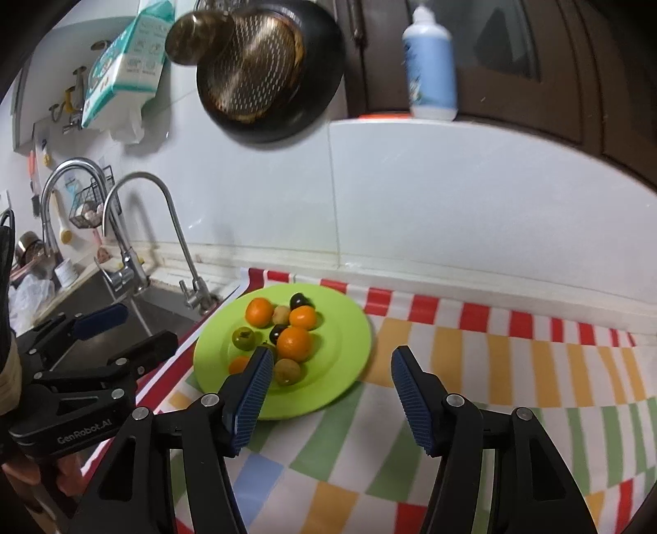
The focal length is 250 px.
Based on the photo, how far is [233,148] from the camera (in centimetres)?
32.7

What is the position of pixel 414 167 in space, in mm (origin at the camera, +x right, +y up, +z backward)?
(96, 135, -264)

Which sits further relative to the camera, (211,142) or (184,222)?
(184,222)

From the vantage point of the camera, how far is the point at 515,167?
0.697 feet

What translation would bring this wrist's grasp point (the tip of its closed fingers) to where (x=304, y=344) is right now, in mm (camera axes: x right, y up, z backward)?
(-31, -29, -136)

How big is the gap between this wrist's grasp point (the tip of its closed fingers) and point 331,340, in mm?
176

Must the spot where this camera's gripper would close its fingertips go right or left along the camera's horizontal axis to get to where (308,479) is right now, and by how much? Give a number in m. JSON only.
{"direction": "left", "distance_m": 0.022}

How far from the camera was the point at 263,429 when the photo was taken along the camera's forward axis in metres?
0.213

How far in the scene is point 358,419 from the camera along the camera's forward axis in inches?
8.58

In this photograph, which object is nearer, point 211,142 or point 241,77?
point 241,77

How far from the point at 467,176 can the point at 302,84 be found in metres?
0.214

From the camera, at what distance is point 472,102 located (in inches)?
9.30

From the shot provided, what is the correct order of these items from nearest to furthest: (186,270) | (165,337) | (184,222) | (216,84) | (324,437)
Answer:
(165,337), (324,437), (216,84), (184,222), (186,270)

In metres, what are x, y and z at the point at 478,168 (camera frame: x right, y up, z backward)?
(0.167, 0.131, -0.234)

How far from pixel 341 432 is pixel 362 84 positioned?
0.426 metres

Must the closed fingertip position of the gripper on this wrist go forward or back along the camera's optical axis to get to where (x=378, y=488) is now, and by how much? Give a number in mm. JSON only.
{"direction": "forward", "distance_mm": 28}

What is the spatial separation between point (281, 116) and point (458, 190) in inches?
8.91

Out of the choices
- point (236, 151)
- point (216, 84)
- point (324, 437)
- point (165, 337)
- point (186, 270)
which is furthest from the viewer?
point (186, 270)

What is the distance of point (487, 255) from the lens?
0.287 metres

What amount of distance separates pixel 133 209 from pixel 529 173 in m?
0.828

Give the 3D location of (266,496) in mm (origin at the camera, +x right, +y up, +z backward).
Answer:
(-57, -182, -154)

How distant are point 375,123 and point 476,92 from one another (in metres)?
0.161

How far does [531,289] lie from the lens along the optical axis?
0.275m

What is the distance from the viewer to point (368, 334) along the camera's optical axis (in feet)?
0.934

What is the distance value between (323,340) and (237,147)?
30.5cm

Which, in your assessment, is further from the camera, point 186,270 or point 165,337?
point 186,270

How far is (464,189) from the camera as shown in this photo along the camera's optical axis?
0.836ft
